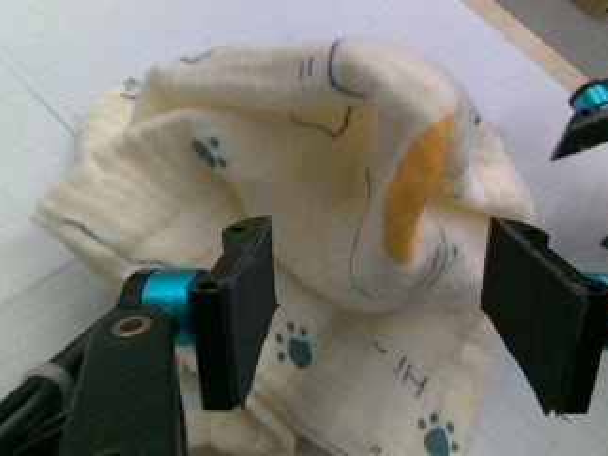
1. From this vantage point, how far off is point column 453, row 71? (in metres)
About 0.285 metres from the camera.
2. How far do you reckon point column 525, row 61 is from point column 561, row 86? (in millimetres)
approx 38 millimetres
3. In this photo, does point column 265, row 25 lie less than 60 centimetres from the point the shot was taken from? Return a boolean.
True
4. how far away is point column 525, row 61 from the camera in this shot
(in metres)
The camera is 0.330 metres from point column 525, row 61.
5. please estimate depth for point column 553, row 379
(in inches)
Estimated at 2.7 inches.
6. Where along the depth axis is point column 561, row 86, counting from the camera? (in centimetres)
I'd estimate 33.0 centimetres.
